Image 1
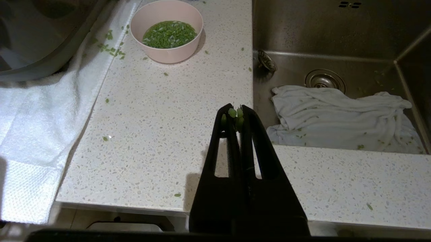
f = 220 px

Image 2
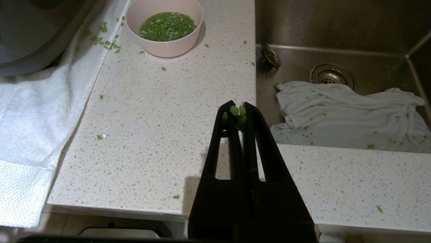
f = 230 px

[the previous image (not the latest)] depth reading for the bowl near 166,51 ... 35 centimetres
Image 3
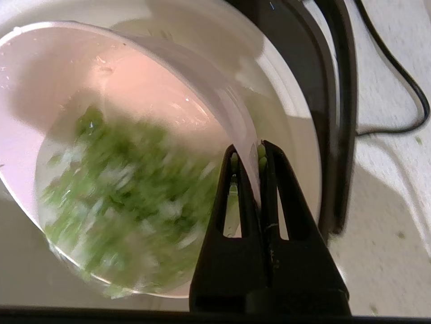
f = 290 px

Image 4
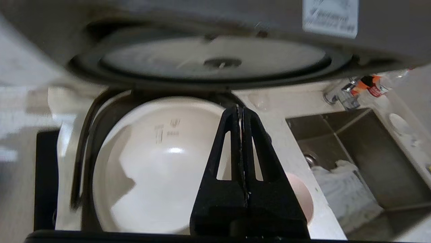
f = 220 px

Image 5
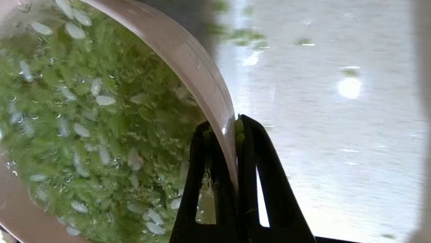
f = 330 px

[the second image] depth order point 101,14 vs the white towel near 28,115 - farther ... Point 101,14
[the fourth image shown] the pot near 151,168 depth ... 36 centimetres
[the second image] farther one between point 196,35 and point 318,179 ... Point 196,35
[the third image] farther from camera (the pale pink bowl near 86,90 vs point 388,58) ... Point 388,58
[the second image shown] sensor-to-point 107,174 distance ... 31 centimetres
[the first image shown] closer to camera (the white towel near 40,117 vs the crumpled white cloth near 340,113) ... The white towel
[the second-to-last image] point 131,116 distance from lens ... 28 centimetres
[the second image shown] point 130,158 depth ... 32 centimetres
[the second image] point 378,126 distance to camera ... 58 centimetres
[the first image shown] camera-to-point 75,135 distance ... 33 centimetres
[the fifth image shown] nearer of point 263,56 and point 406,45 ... Point 406,45
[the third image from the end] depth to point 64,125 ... 17 centimetres
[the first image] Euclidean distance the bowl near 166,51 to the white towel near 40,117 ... 22 centimetres
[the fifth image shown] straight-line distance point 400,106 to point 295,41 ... 12 centimetres
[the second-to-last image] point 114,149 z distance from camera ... 26 centimetres
